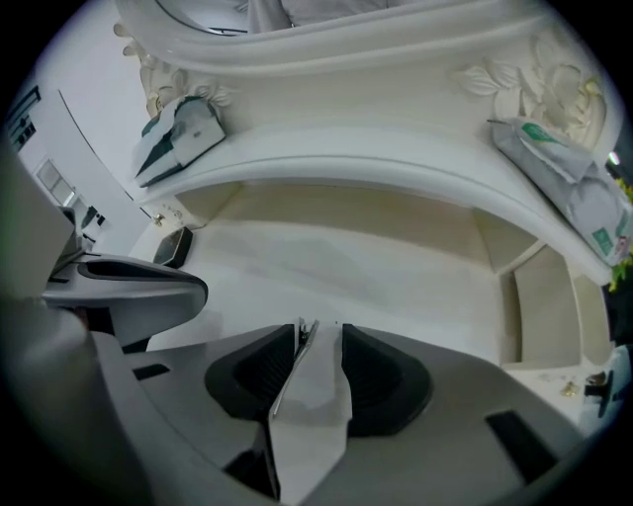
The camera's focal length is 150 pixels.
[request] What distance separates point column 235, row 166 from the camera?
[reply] Close to 0.087 m.
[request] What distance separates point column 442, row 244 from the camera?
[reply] Close to 0.129 m.
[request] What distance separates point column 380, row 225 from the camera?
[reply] Close to 0.153 m.
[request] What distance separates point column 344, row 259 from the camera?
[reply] Close to 0.138 m.
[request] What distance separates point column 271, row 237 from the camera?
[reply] Close to 0.166 m.
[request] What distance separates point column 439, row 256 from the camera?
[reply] Close to 0.124 m.
